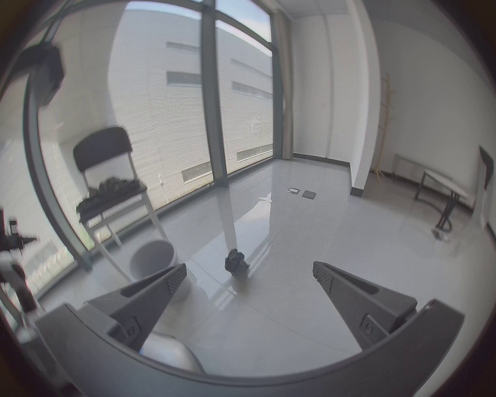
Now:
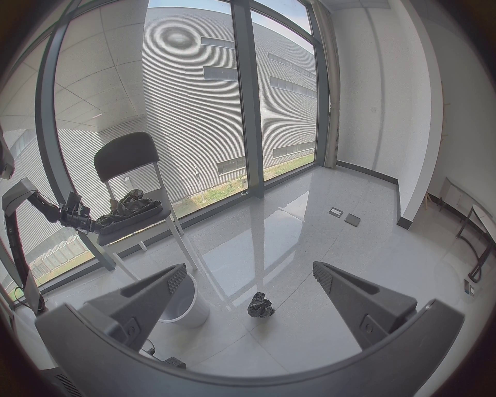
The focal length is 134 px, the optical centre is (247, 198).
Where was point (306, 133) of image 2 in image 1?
[264, 133]
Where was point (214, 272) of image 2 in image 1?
[190, 250]
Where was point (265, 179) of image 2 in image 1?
[228, 172]
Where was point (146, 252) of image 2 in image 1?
[121, 247]
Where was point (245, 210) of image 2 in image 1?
[212, 198]
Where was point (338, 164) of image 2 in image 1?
[295, 156]
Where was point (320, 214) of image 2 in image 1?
[281, 193]
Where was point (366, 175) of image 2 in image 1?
[321, 162]
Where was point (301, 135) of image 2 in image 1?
[260, 135]
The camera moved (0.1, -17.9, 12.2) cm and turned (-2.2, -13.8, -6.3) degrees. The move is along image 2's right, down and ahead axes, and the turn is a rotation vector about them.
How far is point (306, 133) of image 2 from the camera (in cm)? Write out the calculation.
Match in image 1: (264, 133)
Lens distortion: too large to triangulate
Depth ≈ 178.4 cm
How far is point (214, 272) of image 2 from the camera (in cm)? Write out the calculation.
Match in image 1: (190, 250)
Lens distortion: too large to triangulate
Depth ≈ 72.4 cm
